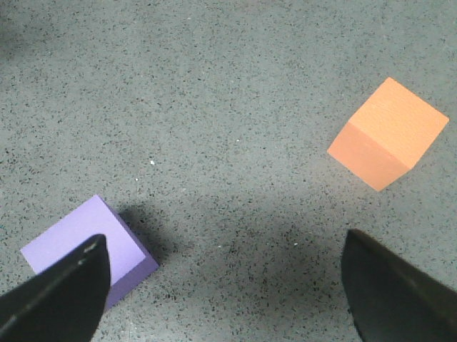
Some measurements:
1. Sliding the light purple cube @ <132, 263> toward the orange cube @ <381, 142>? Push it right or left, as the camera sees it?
Right
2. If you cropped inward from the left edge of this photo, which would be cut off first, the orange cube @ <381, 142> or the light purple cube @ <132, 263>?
The light purple cube
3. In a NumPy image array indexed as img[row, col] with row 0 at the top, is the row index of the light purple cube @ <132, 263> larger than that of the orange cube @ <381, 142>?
Yes
